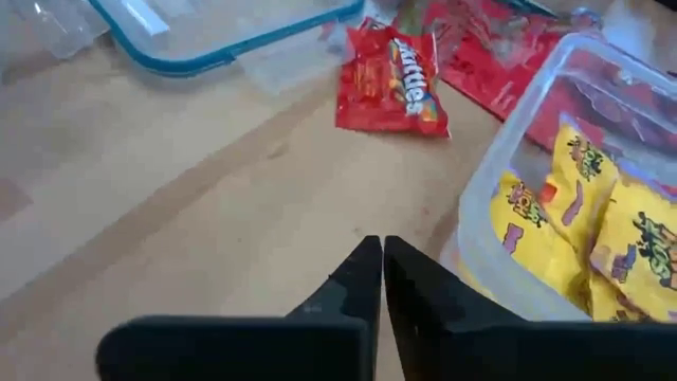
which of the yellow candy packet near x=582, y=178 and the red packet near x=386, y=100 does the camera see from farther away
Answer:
The red packet is further away.
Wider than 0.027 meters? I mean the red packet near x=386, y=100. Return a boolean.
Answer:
true
